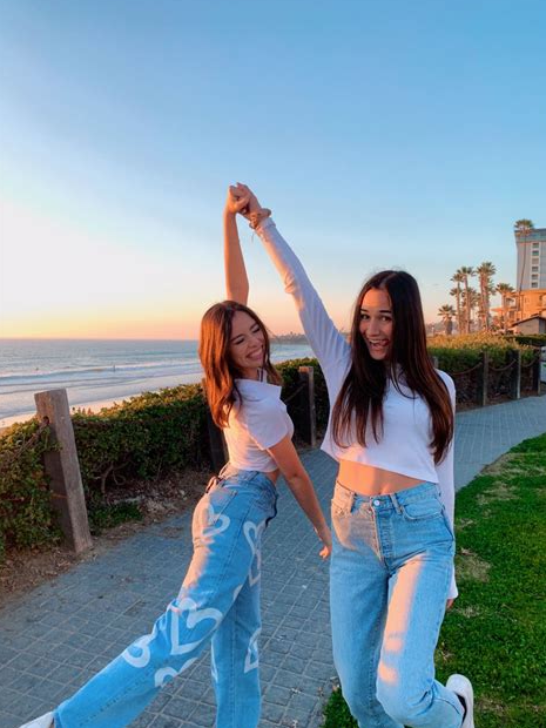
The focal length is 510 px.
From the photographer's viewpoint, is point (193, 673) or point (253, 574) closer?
point (253, 574)

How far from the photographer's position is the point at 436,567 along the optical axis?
178 centimetres

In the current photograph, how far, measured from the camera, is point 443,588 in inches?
69.5

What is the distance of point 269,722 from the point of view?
2.54 meters

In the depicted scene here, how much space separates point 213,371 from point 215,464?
460 cm

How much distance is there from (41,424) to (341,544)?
3.19m

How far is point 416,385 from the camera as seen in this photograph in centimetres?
195

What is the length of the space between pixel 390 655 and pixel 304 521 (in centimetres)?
381

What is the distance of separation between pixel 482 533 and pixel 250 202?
3.94m

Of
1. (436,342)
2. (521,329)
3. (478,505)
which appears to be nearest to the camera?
(478,505)

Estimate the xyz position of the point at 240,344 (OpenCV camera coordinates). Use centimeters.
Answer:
(-14, -8, 208)

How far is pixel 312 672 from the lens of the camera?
292 centimetres

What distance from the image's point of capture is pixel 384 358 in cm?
202

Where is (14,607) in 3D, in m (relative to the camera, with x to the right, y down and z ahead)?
(-1.87, 1.77, 3.67)

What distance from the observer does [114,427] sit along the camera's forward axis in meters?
5.05

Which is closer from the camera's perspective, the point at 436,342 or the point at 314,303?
the point at 314,303

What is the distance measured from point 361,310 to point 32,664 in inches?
113

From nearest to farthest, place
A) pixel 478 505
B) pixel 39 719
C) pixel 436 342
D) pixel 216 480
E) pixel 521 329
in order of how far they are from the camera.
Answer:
pixel 39 719, pixel 216 480, pixel 478 505, pixel 436 342, pixel 521 329

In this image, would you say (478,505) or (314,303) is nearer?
(314,303)

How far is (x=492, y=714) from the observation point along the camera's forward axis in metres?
2.51

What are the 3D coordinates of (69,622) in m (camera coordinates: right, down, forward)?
(-1.39, 1.78, 3.47)

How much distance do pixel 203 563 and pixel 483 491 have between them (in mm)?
5170

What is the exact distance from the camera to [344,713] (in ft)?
8.33
